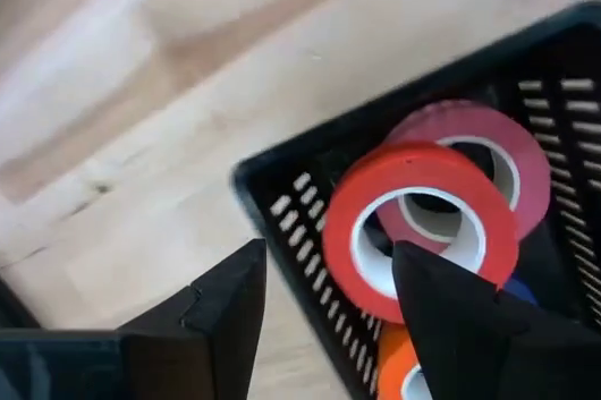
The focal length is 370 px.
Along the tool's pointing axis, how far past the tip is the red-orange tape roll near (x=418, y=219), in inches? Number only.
1.4
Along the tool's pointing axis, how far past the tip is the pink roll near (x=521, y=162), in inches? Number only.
1.0
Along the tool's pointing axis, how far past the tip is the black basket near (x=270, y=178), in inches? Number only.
1.0
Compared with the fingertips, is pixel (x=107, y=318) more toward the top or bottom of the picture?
bottom
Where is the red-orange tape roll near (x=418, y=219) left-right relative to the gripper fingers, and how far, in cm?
right by 3.7
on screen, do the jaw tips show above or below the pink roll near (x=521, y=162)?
below
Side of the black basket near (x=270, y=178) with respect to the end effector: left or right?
left
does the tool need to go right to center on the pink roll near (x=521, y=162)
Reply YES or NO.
YES
